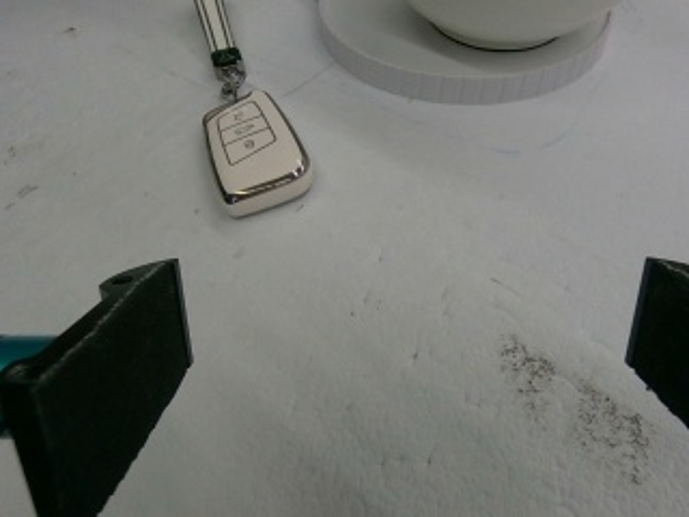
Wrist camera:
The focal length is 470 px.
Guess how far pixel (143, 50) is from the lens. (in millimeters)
280 millimeters
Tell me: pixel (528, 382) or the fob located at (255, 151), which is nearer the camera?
pixel (528, 382)
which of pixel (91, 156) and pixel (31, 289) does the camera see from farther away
pixel (91, 156)
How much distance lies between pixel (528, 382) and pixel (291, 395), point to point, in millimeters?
76 millimeters
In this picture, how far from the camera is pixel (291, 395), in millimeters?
151 millimeters
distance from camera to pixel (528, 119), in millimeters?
223 millimeters
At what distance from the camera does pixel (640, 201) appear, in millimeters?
189 millimeters
